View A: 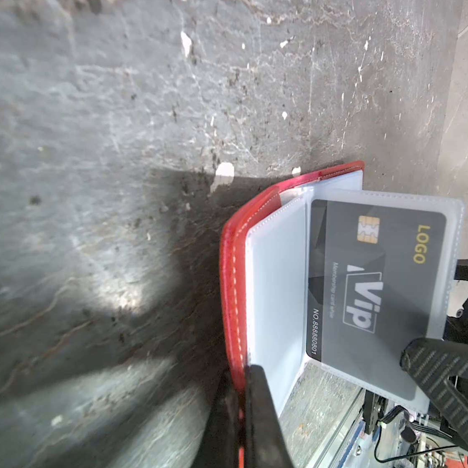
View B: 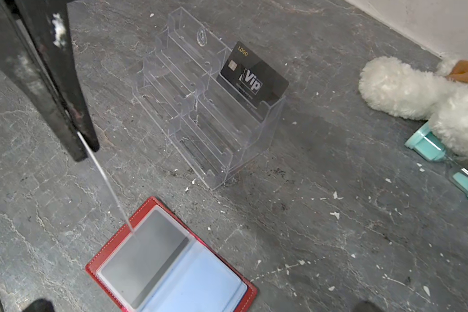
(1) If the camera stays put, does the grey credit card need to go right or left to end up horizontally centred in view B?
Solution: Right.
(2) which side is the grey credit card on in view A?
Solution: Right.
